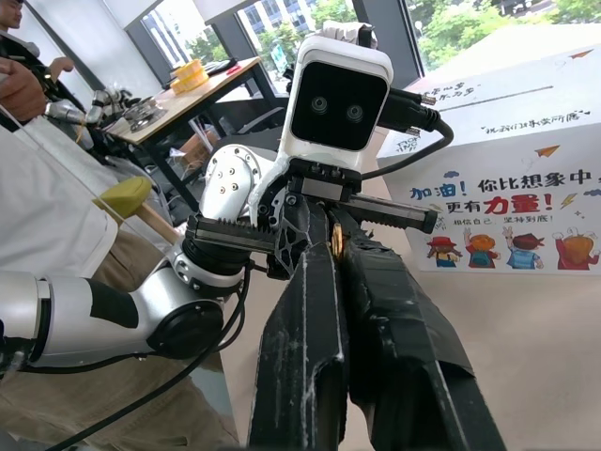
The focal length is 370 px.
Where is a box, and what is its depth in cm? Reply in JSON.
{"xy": [512, 190], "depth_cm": 27.3}
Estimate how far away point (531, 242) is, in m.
0.29
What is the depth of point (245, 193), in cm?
28.0
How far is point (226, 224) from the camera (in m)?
0.18
